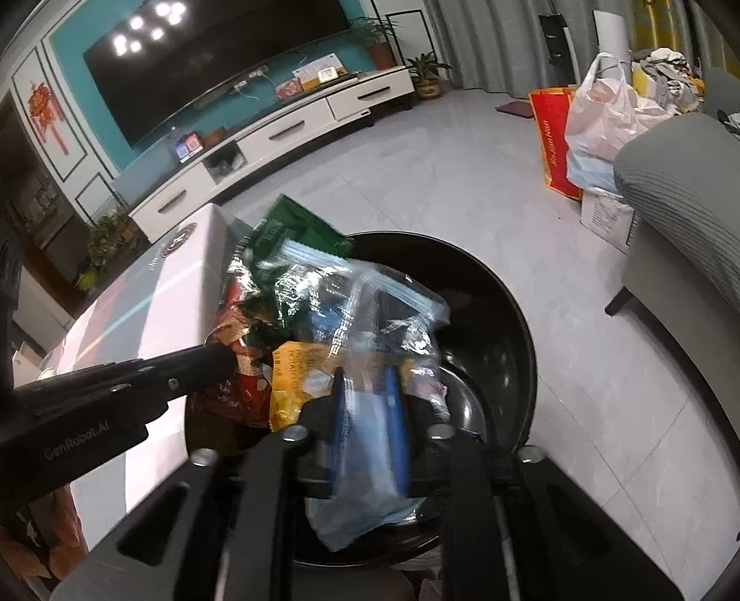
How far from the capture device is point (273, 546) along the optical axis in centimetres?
4.0

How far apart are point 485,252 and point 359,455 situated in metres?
0.749

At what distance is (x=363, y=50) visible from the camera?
1551 millimetres

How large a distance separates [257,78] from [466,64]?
1547mm

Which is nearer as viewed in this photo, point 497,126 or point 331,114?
point 497,126

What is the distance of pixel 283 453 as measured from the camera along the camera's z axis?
69 millimetres

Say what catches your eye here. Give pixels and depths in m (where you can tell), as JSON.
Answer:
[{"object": "red wrapper", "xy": [237, 382]}, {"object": "white TV cabinet", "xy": [286, 132], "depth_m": 1.533}]

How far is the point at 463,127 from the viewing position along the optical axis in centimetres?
134.2

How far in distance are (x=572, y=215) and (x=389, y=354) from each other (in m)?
0.896

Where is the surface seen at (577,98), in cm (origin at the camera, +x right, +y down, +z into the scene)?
(46.8, -45.6, 42.4)

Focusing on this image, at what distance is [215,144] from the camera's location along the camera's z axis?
55.23 inches

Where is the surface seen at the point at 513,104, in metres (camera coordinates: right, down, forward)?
(0.900, -1.228, 1.400)

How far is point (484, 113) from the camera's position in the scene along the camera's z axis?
142.2 cm

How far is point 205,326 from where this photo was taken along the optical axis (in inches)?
9.73

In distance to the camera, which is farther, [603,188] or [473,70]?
[473,70]

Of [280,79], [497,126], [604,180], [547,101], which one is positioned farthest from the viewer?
[280,79]

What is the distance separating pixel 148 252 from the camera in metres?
0.451

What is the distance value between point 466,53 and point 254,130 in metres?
1.669
